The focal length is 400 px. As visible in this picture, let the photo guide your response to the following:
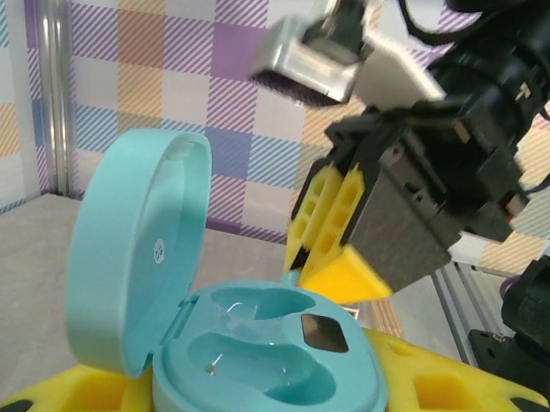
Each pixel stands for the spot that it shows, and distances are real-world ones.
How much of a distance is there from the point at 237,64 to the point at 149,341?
2.191ft

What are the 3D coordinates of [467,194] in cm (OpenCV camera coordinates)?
(8.2, -0.5, 17.1)

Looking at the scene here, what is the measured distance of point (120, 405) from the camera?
0.066 m

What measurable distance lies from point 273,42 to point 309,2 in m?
0.534

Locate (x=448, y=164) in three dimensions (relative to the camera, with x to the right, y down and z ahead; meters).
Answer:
(0.072, -0.017, 0.166)

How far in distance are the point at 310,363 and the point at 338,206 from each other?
0.382 feet

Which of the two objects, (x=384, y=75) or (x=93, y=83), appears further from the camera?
(x=93, y=83)

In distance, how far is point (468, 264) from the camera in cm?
71.6

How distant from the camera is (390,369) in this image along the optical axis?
2.82 inches

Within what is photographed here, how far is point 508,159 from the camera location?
0.520ft

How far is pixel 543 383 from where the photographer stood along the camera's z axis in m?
0.384

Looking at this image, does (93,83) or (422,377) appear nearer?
(422,377)

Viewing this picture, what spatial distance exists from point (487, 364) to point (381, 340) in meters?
0.464

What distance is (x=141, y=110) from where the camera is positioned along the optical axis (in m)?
0.736

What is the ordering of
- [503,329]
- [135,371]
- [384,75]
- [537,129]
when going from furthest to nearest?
[537,129]
[503,329]
[384,75]
[135,371]

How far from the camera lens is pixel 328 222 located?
18.2 cm

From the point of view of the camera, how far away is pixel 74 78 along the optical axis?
0.735 meters

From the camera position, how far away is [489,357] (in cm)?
47.1

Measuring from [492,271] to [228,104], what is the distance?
552 mm

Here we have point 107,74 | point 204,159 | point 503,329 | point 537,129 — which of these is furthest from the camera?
point 107,74

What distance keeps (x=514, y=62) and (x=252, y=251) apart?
1.658 feet

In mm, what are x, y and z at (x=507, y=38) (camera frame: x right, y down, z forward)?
(110, -79, 189)
